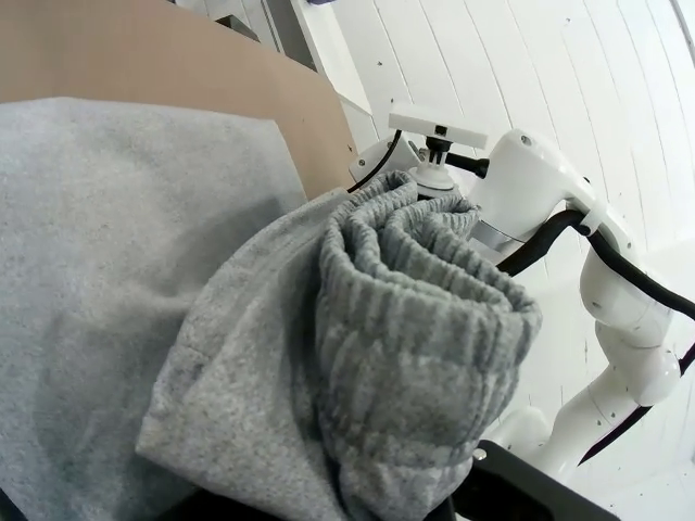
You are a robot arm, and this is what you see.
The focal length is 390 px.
From the camera, how far is the point at x=234, y=249? No need to be exact.
0.23 m

With the point at x=286, y=497 as zero, what's the depth of the point at x=548, y=314? No need to be exact.
1.63 m

At what distance from the camera does the point at x=491, y=125 appear? No need to be exact.
1.51 m

What's the z-distance of the point at x=241, y=170 from the camera? No need to be exact.
0.27 m

From the camera, how far is the point at x=235, y=283? No need to be exact.
0.12 m

Depth estimate for the point at x=155, y=194, please. No need to be exact.
0.17 m

Estimate, in the real 3D scene, the distance from the point at x=548, y=314 to the point at x=491, y=125. No need to be exact.
0.93 m

